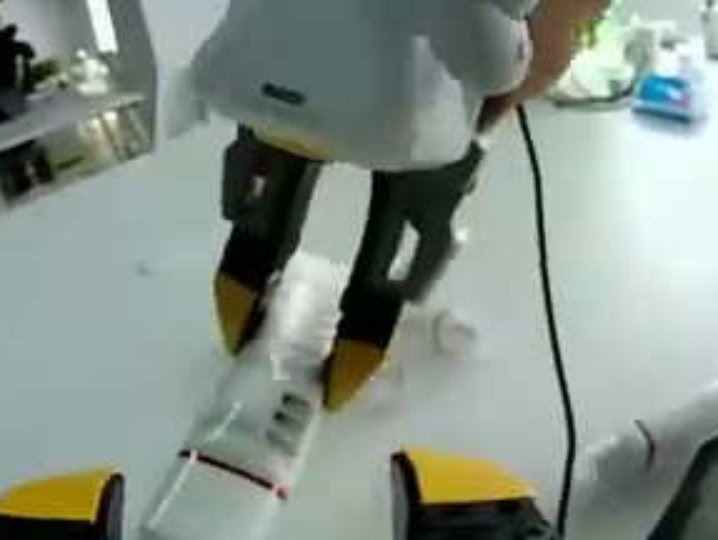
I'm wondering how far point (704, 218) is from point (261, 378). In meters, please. About 0.535 m.
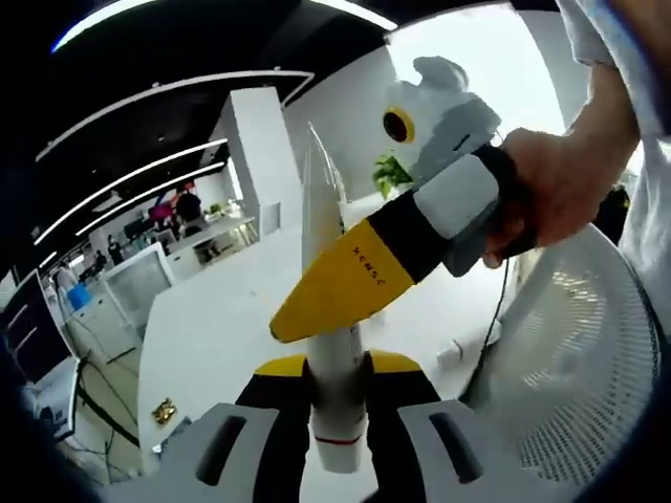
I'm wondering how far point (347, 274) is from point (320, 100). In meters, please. About 3.795 m.
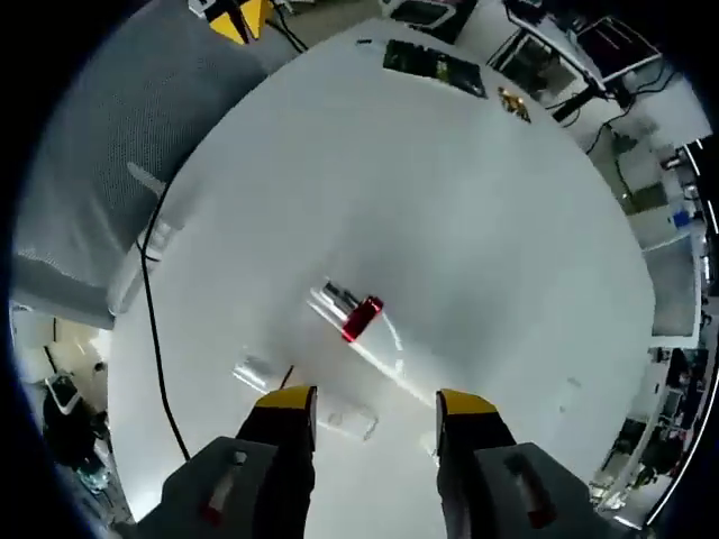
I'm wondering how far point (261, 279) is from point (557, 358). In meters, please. About 0.356 m.
